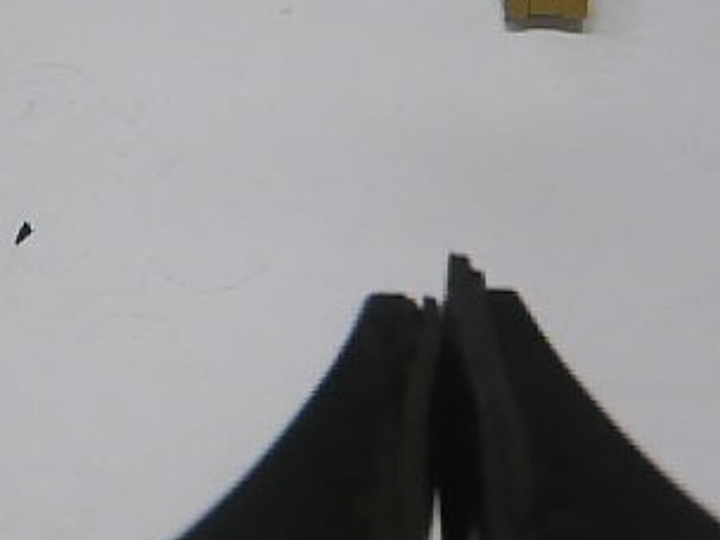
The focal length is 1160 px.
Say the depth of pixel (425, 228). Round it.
41 cm

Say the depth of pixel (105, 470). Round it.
37 cm

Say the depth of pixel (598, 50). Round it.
45 cm

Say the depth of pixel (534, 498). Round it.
8 cm

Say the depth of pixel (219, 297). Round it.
40 cm

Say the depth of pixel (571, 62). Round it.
45 cm

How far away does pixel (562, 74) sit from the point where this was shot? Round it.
45 cm

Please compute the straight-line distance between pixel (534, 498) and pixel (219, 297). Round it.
32 cm

